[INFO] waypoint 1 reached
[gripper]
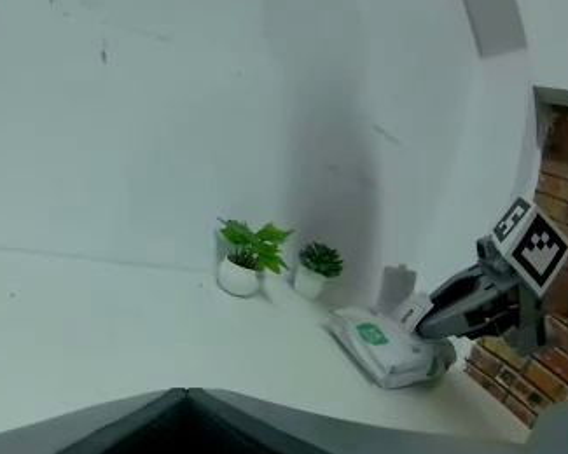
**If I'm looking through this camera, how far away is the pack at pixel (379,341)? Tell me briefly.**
About 28.1 centimeters.

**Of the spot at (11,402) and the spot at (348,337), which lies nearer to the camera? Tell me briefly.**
The closer one is the spot at (11,402).

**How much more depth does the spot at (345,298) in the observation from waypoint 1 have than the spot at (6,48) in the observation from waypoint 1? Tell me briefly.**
The spot at (345,298) in the observation from waypoint 1 sits 34.8 centimeters further back.

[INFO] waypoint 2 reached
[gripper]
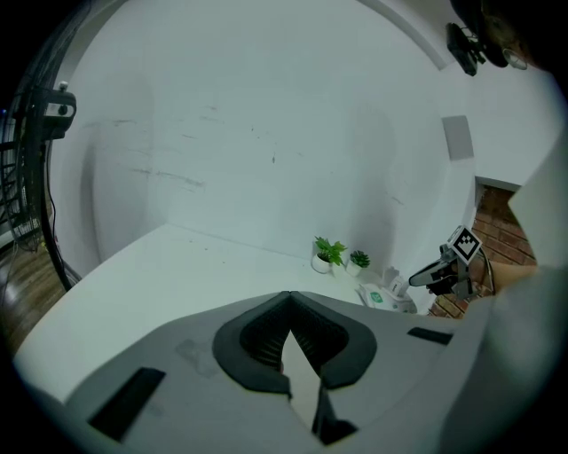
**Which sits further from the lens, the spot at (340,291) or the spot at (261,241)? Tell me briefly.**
The spot at (261,241) lies farther out.

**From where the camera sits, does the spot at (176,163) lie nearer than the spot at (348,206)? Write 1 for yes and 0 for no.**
1

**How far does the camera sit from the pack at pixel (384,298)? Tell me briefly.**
About 25.3 centimeters from the camera.

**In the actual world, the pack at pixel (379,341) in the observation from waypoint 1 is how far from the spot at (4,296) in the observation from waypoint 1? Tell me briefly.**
37.8 centimeters or so.

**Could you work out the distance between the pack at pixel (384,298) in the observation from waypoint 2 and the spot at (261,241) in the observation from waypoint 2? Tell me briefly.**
approx 35.4 centimeters

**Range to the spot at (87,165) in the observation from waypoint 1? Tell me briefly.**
Estimated at 24.2 centimeters.

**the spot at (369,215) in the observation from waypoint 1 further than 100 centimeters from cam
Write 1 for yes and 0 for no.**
0

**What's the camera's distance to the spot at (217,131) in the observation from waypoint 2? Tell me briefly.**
27.4 centimeters.

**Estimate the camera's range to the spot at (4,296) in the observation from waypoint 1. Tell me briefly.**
I'd estimate 13.7 centimeters.

